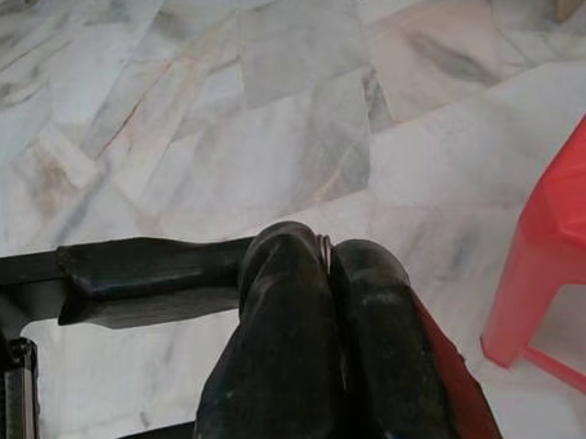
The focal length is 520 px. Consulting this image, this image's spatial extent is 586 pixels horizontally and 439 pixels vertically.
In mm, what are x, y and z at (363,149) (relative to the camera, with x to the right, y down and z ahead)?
(146, -146, 1090)

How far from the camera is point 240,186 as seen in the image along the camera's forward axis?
3.835 feet

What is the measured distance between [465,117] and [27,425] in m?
1.04

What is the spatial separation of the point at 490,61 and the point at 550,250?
29.72 inches

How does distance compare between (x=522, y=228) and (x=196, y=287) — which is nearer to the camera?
(x=196, y=287)

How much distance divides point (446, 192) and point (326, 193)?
24.0cm

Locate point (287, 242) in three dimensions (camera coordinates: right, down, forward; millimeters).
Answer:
(-1, 4, 86)

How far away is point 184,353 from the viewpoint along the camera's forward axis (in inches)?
40.21

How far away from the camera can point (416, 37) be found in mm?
1183

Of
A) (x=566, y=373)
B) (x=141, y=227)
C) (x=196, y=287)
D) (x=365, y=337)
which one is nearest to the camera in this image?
(x=365, y=337)

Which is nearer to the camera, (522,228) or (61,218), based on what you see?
(522,228)

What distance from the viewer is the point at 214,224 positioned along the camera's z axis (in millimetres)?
1146

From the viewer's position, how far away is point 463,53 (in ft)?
3.65

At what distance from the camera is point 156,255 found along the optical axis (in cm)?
11.6

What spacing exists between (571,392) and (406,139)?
0.55m

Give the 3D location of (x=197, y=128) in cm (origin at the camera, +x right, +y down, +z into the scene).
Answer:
(-23.9, -22.9, 130.9)

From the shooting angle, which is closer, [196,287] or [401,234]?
[196,287]

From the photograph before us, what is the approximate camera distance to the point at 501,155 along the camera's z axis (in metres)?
0.97

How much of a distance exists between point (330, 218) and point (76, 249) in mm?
934

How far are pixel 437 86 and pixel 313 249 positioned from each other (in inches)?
42.95

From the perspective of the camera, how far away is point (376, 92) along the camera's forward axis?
1.15 metres

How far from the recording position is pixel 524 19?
1097 mm

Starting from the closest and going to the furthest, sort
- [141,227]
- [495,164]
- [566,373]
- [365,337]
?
[365,337] → [566,373] → [495,164] → [141,227]
